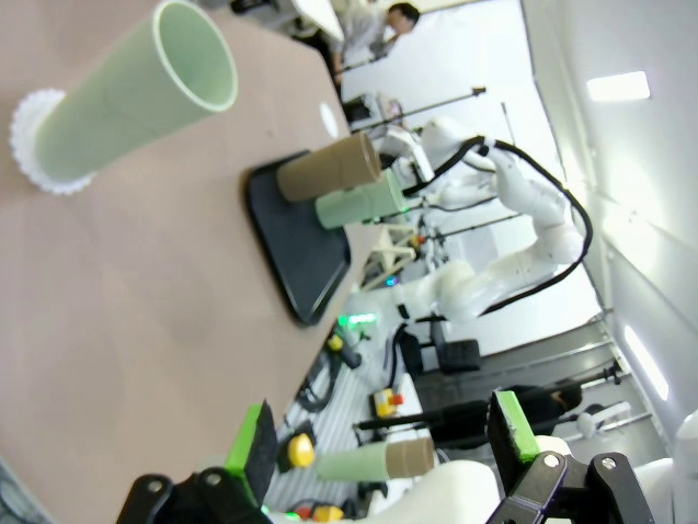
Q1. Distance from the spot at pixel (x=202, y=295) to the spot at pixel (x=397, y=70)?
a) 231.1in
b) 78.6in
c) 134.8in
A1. c)

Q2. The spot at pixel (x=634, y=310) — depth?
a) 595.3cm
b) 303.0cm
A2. b)

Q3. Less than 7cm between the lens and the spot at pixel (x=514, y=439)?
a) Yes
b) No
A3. b)

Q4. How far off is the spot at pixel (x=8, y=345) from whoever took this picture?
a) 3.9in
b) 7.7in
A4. b)

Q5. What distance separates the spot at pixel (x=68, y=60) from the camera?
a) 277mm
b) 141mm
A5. a)

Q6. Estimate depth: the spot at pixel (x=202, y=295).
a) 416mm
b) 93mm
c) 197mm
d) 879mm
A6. a)

